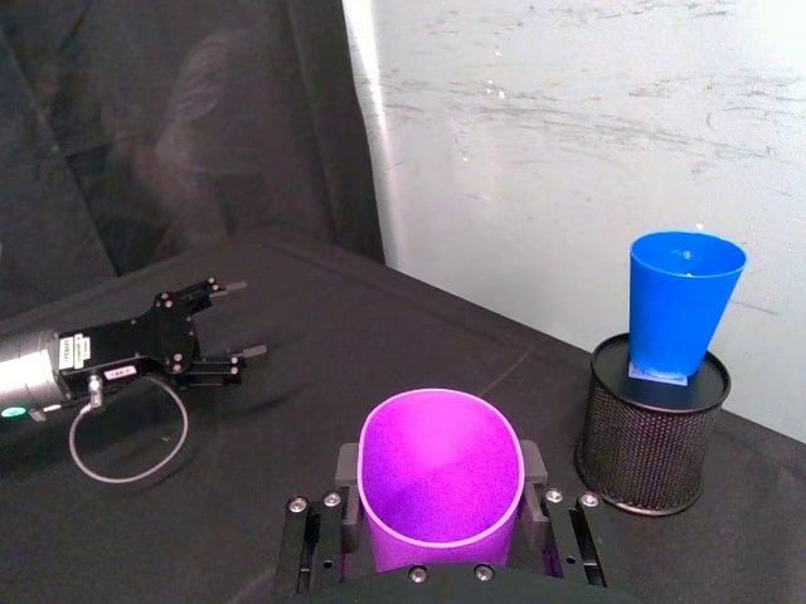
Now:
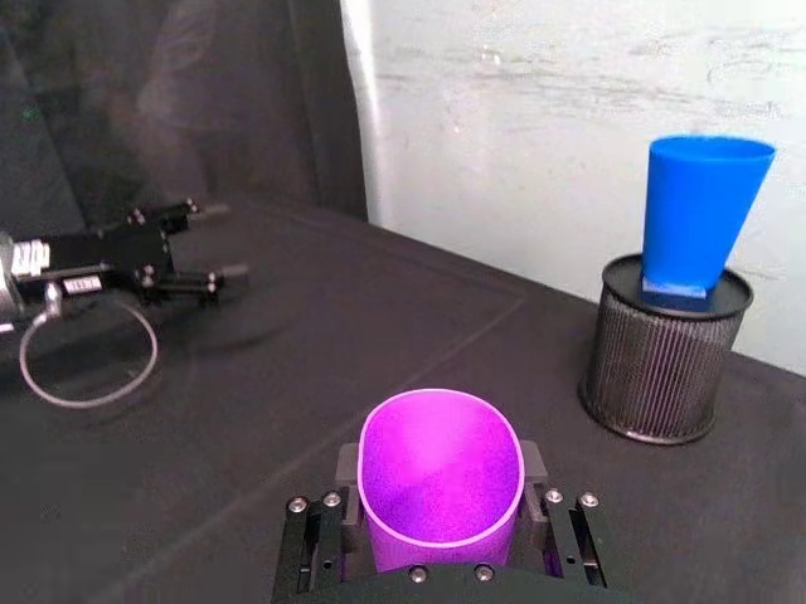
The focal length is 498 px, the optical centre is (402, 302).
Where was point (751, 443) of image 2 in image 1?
[735, 513]
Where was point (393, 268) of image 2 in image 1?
[404, 317]
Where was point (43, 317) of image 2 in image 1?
[87, 407]
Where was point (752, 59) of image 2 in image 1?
[749, 106]
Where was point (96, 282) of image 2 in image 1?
[131, 369]
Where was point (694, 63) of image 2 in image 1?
[693, 107]
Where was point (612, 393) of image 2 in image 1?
[604, 466]
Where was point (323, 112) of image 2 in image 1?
[334, 146]
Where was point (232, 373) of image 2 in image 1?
[256, 437]
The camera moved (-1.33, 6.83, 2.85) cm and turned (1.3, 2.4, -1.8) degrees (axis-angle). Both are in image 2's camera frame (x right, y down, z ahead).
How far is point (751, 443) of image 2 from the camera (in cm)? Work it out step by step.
In image 1: (735, 513)
Lens distortion: small
With the camera's turn undone = (735, 513) rotated by (-1.3, -2.4, 1.8) degrees = (702, 531)
Parallax in y = 531 - 443 = 88 px
Pixels from centre = 531 - 302 = 229 px
Depth = (focal length × move down - pixels from centre × move ahead) / parallax = (498 × 6.83 - 229 × 2.85) / 88 = (3401.34 - 652.65) / 88 = 2748.69 / 88 = 31.2 cm
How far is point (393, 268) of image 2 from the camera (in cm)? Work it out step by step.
In image 1: (404, 317)
Lens distortion: small
With the camera's turn undone = (404, 317) rotated by (-1.3, -2.4, 1.8) degrees = (382, 328)
Parallax in y = 328 - 268 = 60 px
Pixels from centre = 328 - 302 = 26 px
Depth = (focal length × move down - pixels from centre × move ahead) / parallax = (498 × 6.83 - 26 × 2.85) / 60 = (3401.34 - 74.1) / 60 = 3327.24 / 60 = 55.5 cm
